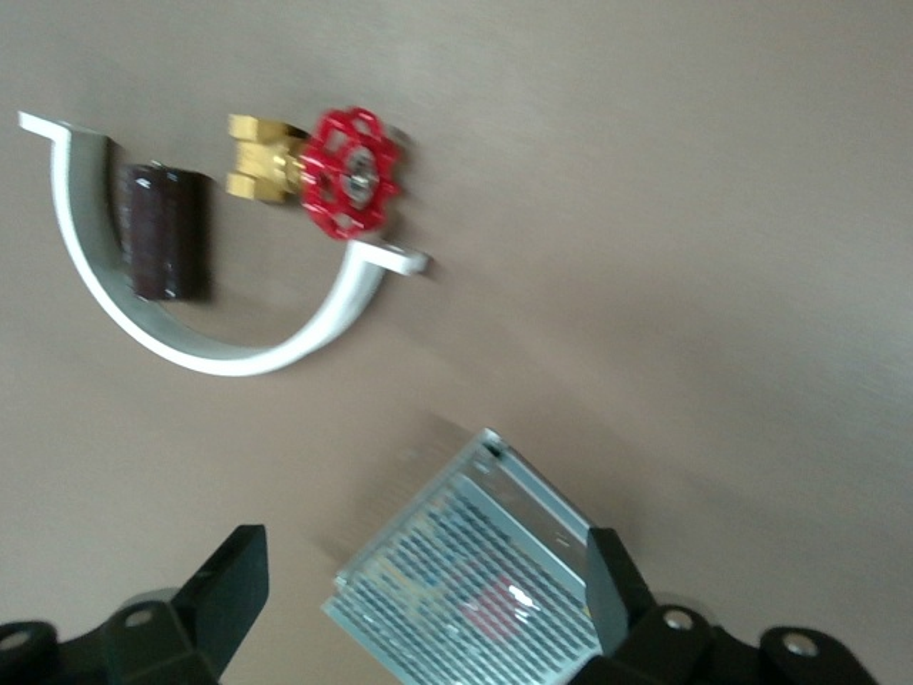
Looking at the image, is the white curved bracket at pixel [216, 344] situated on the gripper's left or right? Left
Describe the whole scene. A white curved bracket, a dark cylinder and a brass valve with a red wheel handle lie close together on a plain greyish-beige surface. Below them is a clear, ridged plastic box-like object near two black gripper fingers.
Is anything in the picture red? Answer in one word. Yes
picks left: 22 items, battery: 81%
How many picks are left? There are 22 items left to pick.
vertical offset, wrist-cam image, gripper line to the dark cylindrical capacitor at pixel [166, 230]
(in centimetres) 10.9 cm up
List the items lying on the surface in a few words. Curved bracket, dark cylinder, brass valve, clear ridged plastic box
